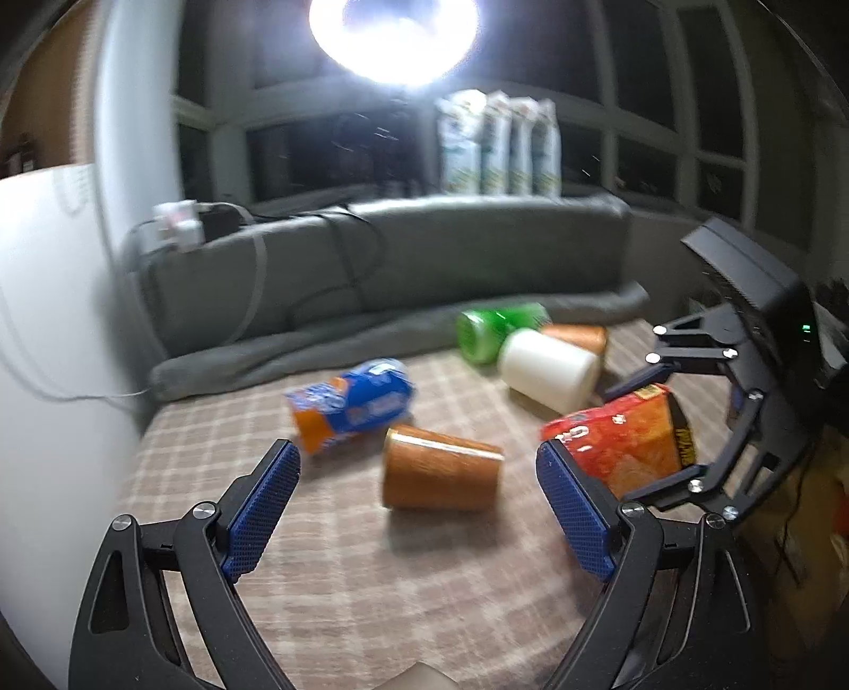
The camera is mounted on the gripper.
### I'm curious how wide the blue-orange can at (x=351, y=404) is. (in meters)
0.062 m

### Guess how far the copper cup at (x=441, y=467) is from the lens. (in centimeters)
22.3 cm

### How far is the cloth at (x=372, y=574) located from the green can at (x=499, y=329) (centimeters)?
31.1 cm

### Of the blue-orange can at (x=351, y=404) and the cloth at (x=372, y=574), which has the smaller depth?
the cloth

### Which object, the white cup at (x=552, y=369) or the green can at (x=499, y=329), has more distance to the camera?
the green can

